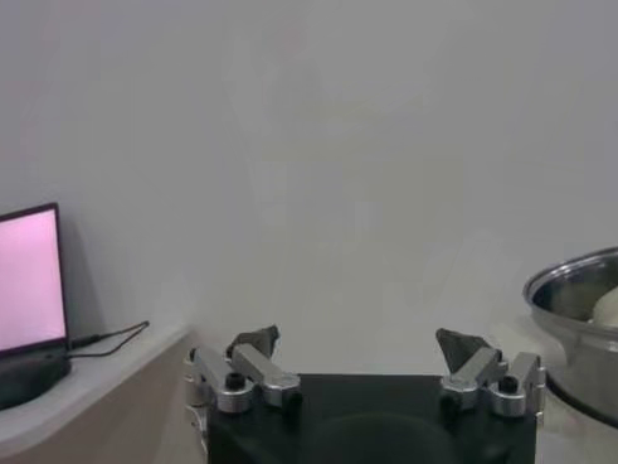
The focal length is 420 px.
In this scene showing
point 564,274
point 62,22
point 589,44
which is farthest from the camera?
point 62,22

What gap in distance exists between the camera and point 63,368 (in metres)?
0.543

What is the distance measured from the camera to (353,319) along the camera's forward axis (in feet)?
2.196

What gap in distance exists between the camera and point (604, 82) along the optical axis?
56.6cm

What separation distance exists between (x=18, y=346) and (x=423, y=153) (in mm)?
709

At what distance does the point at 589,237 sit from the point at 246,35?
614mm

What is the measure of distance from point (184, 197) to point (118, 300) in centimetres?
21.4

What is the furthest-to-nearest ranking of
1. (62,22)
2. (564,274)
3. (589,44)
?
1. (62,22)
2. (589,44)
3. (564,274)

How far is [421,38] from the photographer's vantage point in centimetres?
60.9

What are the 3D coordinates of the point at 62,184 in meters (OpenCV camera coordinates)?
(-0.415, -0.080, 0.733)

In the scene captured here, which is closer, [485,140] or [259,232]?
[485,140]

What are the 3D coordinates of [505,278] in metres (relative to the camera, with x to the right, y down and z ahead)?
(0.306, 0.072, 0.621)

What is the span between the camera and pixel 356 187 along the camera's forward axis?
0.647 meters

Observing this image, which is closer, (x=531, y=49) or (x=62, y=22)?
(x=531, y=49)

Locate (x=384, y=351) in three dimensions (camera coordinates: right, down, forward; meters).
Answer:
(0.124, 0.194, 0.667)

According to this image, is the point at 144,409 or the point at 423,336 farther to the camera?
the point at 144,409

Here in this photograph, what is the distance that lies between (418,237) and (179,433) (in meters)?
0.538

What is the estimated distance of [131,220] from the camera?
0.717 meters

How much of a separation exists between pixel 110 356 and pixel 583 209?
2.361 ft

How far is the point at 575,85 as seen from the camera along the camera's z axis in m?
0.574

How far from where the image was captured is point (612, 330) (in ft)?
0.841

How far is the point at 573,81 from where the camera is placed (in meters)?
0.575

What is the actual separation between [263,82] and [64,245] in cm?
43.9
